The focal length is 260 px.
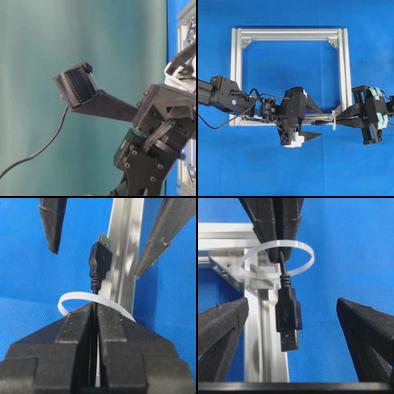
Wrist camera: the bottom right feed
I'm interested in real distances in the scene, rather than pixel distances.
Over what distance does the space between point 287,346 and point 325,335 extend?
0.235ft

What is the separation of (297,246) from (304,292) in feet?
0.253

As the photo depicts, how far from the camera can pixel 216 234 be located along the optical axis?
22.5 centimetres

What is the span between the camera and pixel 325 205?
0.988ft

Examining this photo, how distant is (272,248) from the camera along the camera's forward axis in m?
0.171

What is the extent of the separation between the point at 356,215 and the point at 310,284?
11.4 centimetres

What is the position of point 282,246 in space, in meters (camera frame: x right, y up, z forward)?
(-0.009, 0.032, 0.165)

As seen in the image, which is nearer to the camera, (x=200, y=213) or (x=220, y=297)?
(x=220, y=297)

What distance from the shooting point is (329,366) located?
0.208 meters

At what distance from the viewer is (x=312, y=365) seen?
0.207 metres

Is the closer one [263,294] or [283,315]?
[283,315]

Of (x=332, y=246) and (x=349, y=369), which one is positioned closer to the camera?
(x=349, y=369)

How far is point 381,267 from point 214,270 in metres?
0.164

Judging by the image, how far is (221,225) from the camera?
22.7 centimetres

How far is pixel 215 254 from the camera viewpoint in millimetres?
217

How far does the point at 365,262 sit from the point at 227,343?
0.183 metres

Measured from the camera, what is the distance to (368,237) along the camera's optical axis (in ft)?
0.931

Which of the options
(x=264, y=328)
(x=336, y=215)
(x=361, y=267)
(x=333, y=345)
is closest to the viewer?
(x=264, y=328)

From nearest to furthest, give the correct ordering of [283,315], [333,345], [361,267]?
[283,315] → [333,345] → [361,267]

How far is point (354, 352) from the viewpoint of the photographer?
130mm

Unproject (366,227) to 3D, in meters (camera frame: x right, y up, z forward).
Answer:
(0.079, 0.077, 0.292)

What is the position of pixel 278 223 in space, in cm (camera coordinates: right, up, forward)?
(-1.2, 4.8, 17.1)

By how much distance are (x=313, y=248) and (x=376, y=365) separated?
0.559 ft
